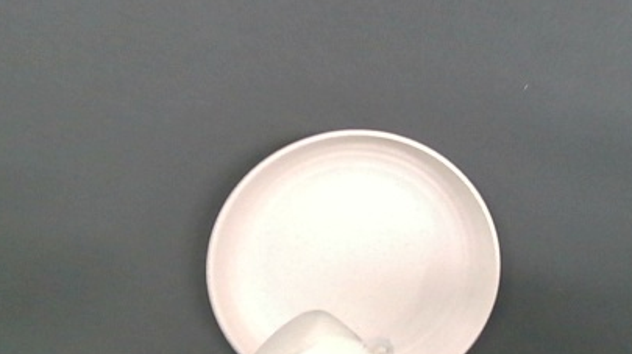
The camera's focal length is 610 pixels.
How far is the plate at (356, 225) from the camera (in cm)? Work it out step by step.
Actual size ~ 19.2 cm
Edge pixels: (216, 224), (497, 286)
Size in the image = sqrt((497 - 216)**2 + (286 - 224)**2) = 288 px
Depth = focal length * actual size / size in the image = 610 * 19.2 / 288 = 40.7 cm
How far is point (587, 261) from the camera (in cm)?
43.6
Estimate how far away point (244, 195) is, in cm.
39.2
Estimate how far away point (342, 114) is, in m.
0.398
